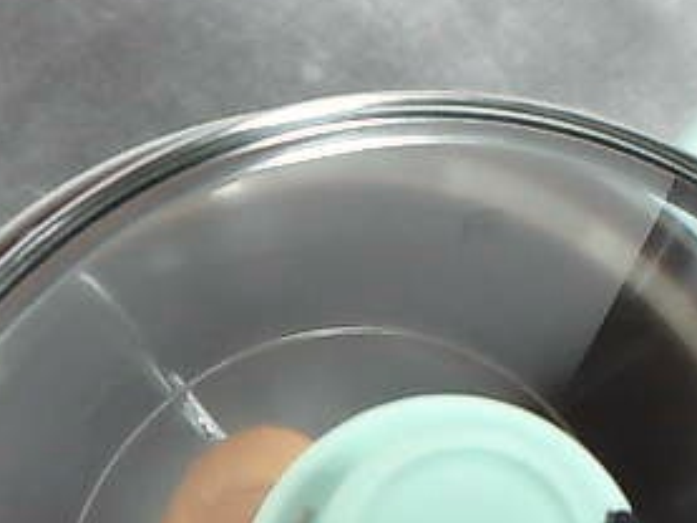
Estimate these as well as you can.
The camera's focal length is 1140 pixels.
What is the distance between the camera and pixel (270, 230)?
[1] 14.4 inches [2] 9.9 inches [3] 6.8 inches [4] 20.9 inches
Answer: [3] 6.8 inches
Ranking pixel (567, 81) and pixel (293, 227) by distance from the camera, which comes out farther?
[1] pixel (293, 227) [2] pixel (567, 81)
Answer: [2] pixel (567, 81)
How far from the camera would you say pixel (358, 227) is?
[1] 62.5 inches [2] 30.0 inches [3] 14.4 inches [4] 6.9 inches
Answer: [4] 6.9 inches
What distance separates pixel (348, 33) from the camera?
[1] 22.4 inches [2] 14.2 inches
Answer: [2] 14.2 inches
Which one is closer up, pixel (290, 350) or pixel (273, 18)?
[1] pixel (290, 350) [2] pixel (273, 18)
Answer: [1] pixel (290, 350)
